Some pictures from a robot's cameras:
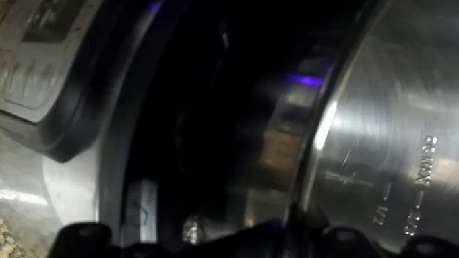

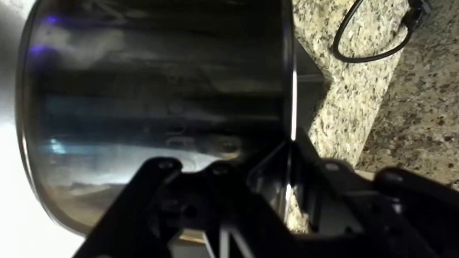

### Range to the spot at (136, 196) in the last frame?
10.9 centimetres.

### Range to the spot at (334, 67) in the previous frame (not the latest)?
14.1 centimetres.

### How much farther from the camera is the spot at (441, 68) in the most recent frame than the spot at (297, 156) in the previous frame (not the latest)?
44.0 centimetres.

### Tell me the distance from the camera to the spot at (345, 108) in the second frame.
54.8 centimetres.

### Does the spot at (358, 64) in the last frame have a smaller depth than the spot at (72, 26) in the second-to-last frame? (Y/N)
N.

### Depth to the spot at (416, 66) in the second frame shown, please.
60.9 centimetres.

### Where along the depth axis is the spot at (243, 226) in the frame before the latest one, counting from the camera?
14.8 centimetres.

